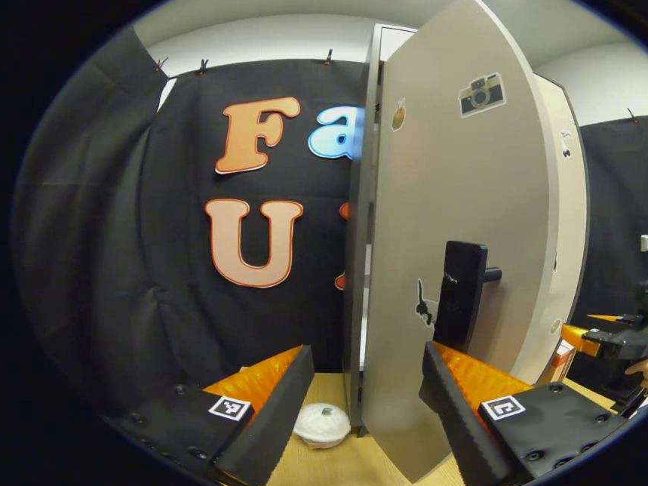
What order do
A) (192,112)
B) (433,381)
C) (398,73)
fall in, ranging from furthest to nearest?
(192,112)
(398,73)
(433,381)

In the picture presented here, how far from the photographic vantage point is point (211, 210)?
0.678 metres

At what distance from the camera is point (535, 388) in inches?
2.00

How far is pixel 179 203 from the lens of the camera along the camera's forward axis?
0.668 metres

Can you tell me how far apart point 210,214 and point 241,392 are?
27.16 inches

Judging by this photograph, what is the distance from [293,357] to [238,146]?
74.1cm

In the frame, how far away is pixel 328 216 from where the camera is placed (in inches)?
28.02

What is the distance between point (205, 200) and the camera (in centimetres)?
68.0

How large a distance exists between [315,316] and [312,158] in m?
0.555

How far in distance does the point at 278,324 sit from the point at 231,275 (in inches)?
8.89

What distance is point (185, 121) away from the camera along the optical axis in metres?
0.658

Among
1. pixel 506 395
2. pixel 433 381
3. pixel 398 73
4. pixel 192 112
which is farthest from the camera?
pixel 192 112

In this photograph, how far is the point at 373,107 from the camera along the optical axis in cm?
31.1

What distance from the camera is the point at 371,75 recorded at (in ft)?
0.995

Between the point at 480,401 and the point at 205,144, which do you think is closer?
the point at 480,401

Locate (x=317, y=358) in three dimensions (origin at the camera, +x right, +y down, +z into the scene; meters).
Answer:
(-0.037, 0.448, 0.748)

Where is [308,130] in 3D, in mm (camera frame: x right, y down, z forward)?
(-65, -403, 696)

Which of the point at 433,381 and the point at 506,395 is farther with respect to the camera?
the point at 433,381

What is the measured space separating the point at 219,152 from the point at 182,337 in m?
0.697

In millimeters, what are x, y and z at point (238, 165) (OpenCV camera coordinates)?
(-277, -266, 685)

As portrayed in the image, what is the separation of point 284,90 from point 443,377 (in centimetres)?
94.2

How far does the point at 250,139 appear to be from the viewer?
683 mm

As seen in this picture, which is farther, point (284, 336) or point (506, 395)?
point (284, 336)
